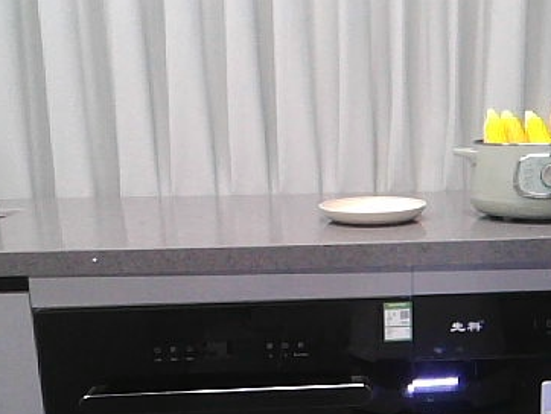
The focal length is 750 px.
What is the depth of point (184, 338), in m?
1.19
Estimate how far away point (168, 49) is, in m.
1.69
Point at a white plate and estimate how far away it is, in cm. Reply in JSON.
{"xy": [382, 213], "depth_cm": 127.9}
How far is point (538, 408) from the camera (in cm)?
125.2
